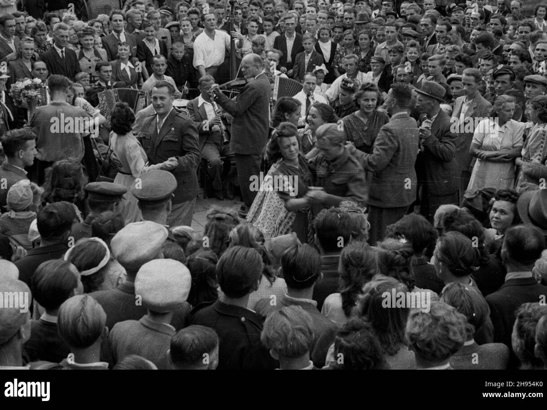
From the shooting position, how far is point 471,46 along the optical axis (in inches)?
422

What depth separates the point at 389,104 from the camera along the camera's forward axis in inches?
236

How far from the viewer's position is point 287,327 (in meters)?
3.08

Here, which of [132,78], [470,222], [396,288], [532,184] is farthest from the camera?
[132,78]

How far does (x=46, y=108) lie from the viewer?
7036 millimetres

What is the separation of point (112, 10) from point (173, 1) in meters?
1.51

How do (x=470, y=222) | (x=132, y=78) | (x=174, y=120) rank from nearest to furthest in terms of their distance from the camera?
(x=470, y=222) → (x=174, y=120) → (x=132, y=78)

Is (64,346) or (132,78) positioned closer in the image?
(64,346)

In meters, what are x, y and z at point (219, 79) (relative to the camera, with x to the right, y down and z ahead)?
(-0.80, -1.85, 10.77)

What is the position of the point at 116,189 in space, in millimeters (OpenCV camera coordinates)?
(-1078, -103, 5035)

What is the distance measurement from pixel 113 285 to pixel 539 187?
9.84 ft

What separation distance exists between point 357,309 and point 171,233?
67.8 inches

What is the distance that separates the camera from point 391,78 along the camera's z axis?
32.7 feet

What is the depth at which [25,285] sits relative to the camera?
3.32 meters

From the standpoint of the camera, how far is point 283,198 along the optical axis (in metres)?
5.34

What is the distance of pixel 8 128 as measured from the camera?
7.72 metres

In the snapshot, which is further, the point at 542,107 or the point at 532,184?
the point at 542,107

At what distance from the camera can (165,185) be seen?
5047 mm

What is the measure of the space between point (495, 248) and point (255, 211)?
71.3 inches

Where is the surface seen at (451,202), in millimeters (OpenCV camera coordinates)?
(1643, -23, 6750)

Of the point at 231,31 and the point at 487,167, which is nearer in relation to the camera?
the point at 487,167

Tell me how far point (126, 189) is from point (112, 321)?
171 centimetres

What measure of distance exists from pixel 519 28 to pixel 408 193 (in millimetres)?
6212
